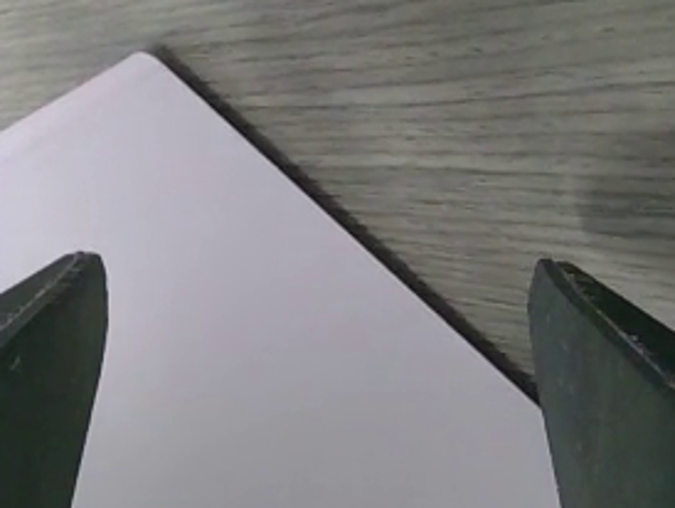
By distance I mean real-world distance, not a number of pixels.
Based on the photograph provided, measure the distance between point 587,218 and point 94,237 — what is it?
0.291 feet

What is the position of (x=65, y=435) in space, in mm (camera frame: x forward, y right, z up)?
(129, -36, -24)

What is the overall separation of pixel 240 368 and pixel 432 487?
40 millimetres

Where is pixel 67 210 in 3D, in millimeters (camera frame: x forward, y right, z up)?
(181, -51, 8)

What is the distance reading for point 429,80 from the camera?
0.161 meters

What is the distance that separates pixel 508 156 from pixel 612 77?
0.091 feet

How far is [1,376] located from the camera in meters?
0.104

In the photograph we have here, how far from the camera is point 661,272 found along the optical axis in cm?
15.3

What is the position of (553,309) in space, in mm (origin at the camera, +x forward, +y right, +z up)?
(136, 30, -8)

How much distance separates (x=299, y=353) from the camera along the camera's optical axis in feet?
0.600

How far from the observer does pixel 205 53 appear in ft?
0.658

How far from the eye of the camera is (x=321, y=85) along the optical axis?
18.1 cm

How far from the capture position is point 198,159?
19.6cm

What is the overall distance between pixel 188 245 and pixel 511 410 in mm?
70

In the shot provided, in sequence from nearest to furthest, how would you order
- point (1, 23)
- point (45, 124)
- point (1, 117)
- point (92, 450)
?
point (92, 450) < point (45, 124) < point (1, 23) < point (1, 117)

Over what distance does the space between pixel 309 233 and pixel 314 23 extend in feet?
0.145

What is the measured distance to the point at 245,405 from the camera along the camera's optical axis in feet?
0.574

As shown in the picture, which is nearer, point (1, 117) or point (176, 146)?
point (176, 146)

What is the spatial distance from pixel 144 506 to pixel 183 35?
0.096 meters

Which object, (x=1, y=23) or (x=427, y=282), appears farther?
(x=1, y=23)

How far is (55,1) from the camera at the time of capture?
9.10 inches

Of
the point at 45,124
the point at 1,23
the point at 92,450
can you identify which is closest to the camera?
the point at 92,450

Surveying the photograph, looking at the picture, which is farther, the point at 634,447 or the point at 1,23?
the point at 1,23
